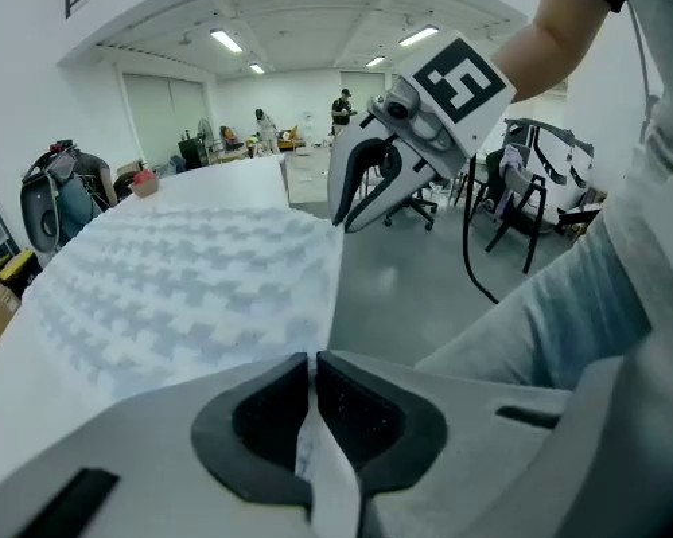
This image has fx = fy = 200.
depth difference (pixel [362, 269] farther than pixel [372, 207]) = 1.2 meters
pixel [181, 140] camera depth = 3.3 meters
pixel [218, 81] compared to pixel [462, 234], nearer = Pixel [462, 234]
